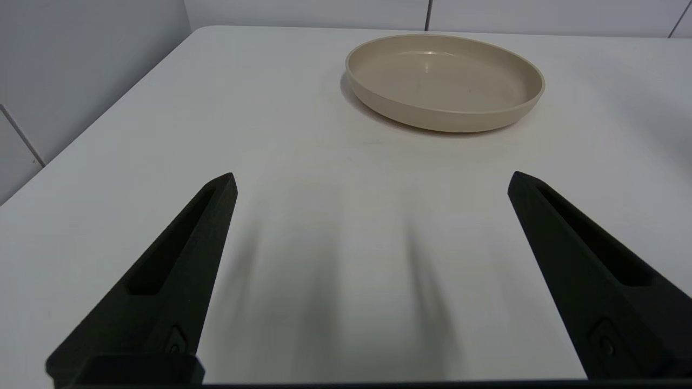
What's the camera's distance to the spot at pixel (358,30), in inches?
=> Approx. 22.7 inches.
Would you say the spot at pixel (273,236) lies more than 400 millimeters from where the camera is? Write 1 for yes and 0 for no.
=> 0
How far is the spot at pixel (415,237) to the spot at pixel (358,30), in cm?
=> Approx. 45.8 centimeters.
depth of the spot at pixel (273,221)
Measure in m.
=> Approx. 0.246 meters.
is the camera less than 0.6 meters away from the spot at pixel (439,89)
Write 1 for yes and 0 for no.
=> 1
